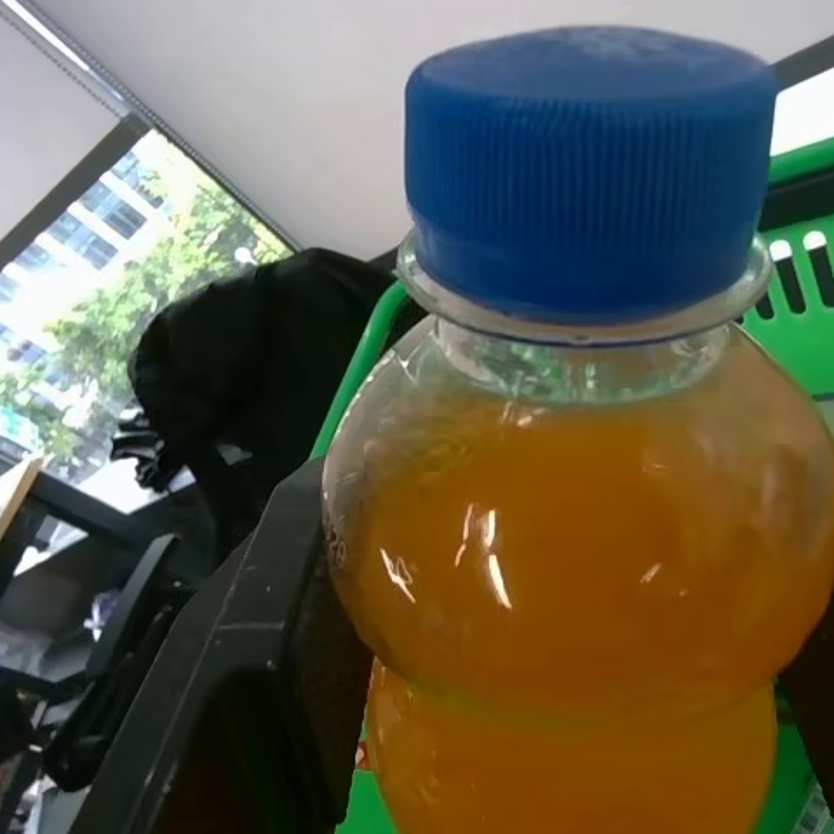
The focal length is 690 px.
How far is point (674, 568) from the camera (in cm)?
6.2
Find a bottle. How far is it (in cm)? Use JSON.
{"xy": [679, 563], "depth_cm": 6.2}
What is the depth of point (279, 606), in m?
0.062
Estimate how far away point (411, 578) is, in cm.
6.4
